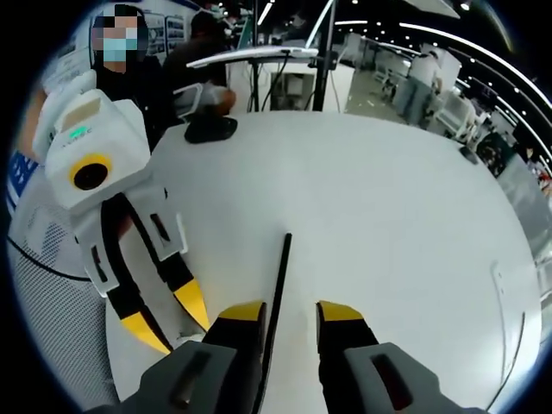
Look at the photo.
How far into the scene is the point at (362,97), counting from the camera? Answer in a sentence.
The point at (362,97) is at a depth of 108 inches.

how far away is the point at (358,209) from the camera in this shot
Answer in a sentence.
Seen from the camera, the point at (358,209) lies at a depth of 8 inches.

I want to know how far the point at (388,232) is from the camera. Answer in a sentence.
The point at (388,232) is at a depth of 7 inches.

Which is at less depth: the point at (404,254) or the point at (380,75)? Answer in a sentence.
Between the point at (404,254) and the point at (380,75), the one that comes first in depth is the point at (404,254).

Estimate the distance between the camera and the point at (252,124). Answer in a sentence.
The distance from the camera to the point at (252,124) comes out to 13 inches.

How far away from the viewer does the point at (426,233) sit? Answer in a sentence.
Relative to the camera, the point at (426,233) sits at a depth of 7 inches.

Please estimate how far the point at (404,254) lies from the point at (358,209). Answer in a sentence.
Measured in 3D, the distance from the point at (404,254) to the point at (358,209) is 3 inches.

